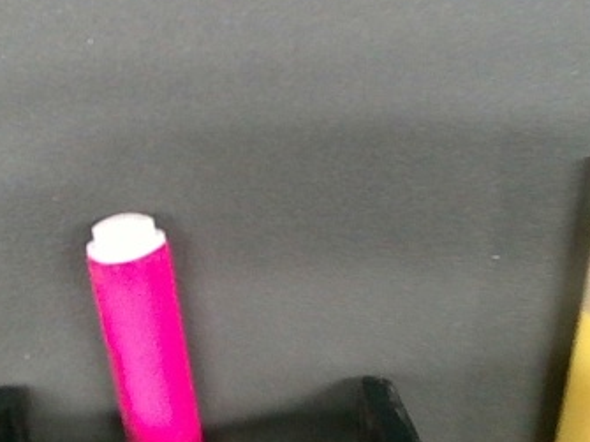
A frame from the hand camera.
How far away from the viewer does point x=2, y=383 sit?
Approximately 14.1 centimeters.
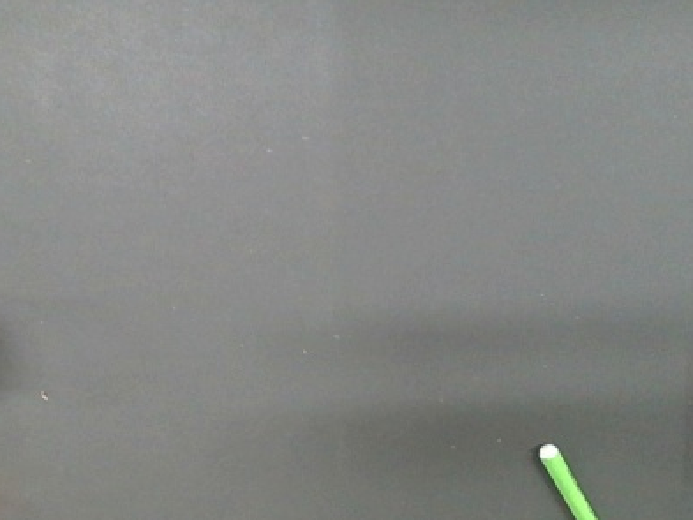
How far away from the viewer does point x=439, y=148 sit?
Approximately 52.0 centimeters.
